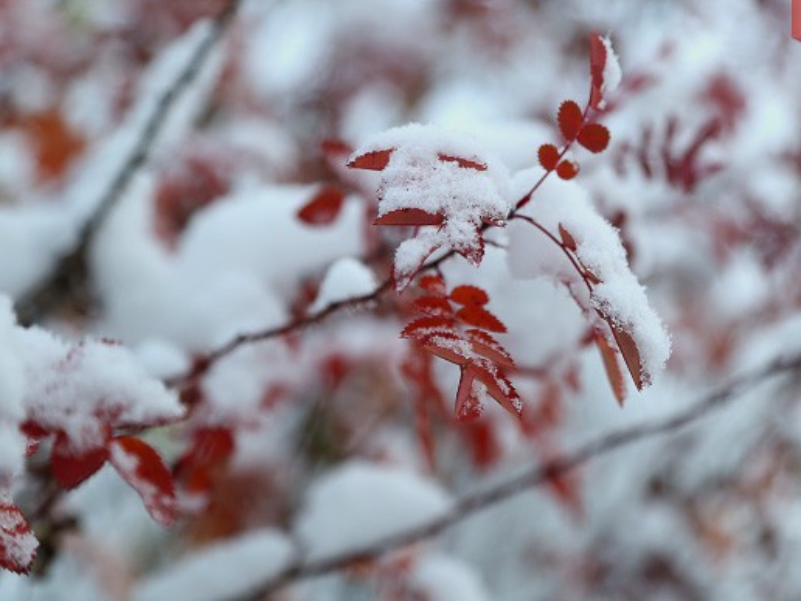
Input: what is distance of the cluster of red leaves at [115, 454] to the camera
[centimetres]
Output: approx. 33.1 cm
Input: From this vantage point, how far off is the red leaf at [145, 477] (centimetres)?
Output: approx. 33.1 cm
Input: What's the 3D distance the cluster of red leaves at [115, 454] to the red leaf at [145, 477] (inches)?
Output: approx. 0.4 in
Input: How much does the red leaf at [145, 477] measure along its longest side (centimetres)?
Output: approx. 2.6 cm
